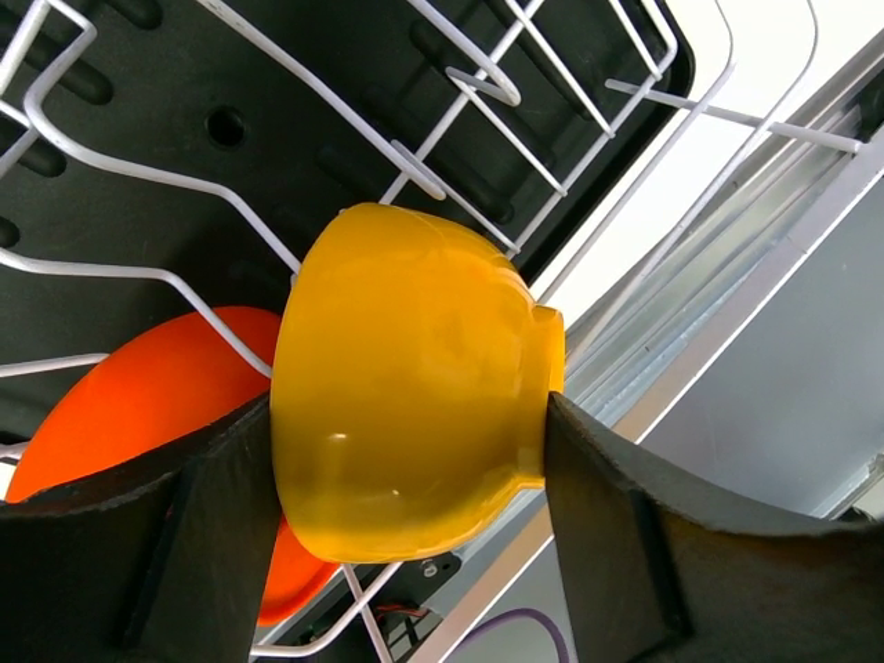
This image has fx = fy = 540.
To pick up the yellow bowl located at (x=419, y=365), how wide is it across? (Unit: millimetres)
64 mm.

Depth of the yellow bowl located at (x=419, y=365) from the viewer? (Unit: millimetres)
119 mm.

